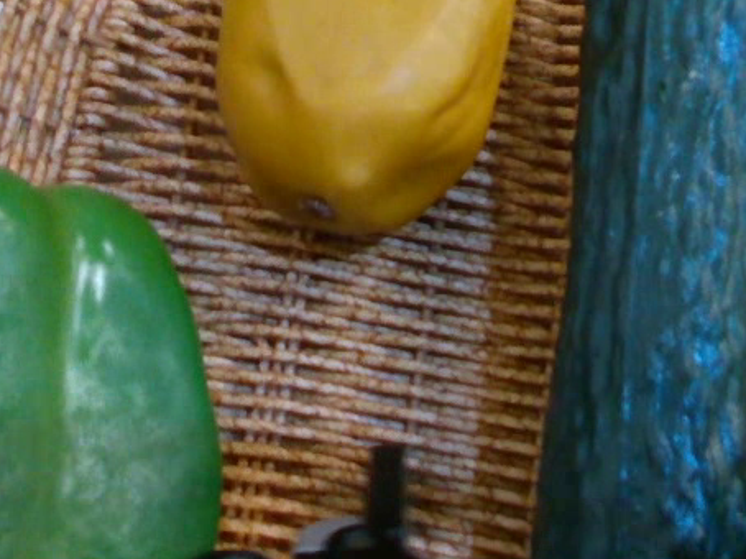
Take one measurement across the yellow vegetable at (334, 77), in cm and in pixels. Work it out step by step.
Real span ≈ 5.0 cm
Opposite edges: (217, 77), (500, 77)
Span in the image = 500 - 217 = 283 px
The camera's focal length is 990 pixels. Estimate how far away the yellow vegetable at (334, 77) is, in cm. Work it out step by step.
Distance from the camera = focal length * real span / span in the image = 990 * 5.0 / 283 = 17.5 cm
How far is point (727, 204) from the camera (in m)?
0.170
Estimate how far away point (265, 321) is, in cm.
21.5
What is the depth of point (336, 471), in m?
0.207
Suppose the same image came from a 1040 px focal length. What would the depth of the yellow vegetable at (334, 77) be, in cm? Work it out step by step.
Distance from the camera = focal length * real span / span in the image = 1040 * 5.0 / 283 = 18.4 cm
